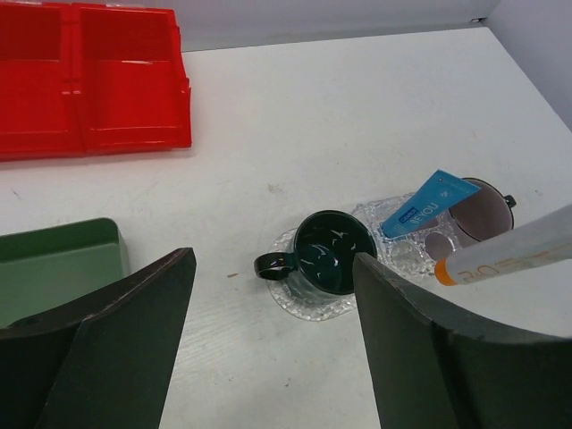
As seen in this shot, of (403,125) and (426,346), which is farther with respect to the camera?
(403,125)

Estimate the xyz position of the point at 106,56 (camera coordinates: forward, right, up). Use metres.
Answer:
(0.477, -0.243, 0.222)

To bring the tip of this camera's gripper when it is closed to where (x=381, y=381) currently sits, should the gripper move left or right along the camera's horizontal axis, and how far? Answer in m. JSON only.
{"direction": "right", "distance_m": 0.034}

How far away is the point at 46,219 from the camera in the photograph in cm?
38.4

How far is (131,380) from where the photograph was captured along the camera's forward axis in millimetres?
92

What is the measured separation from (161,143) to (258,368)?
0.283 metres

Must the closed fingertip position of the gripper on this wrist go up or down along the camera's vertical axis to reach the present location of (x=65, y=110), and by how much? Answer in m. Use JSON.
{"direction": "up", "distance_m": 0.133}

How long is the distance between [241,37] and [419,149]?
346mm

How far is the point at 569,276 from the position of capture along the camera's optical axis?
1.700ft

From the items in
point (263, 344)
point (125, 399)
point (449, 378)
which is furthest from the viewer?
point (263, 344)

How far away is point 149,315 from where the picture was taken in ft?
0.339

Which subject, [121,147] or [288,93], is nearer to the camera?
[121,147]

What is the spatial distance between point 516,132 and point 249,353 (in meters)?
0.605

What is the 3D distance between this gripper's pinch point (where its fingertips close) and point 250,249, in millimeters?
277

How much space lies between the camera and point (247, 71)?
1.783 feet

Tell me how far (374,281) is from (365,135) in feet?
1.520

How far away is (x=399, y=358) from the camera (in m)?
0.088

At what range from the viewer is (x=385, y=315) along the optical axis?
4.01 inches

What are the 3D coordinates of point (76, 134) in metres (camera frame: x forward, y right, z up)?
(0.385, -0.230, 0.093)

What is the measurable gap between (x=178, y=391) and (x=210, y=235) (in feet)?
0.553

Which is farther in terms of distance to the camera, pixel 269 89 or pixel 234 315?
pixel 269 89

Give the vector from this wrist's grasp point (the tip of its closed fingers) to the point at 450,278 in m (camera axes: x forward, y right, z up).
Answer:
(0.172, 0.158, -0.038)

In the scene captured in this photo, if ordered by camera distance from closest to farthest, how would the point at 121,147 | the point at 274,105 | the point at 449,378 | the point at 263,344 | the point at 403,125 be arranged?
the point at 449,378 < the point at 263,344 < the point at 121,147 < the point at 274,105 < the point at 403,125

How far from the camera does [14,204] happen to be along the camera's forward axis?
38.2 cm

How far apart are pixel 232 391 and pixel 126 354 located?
30.2 cm

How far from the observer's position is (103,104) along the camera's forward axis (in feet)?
1.490

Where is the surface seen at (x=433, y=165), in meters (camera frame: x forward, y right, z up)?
(0.550, 0.235, 0.083)
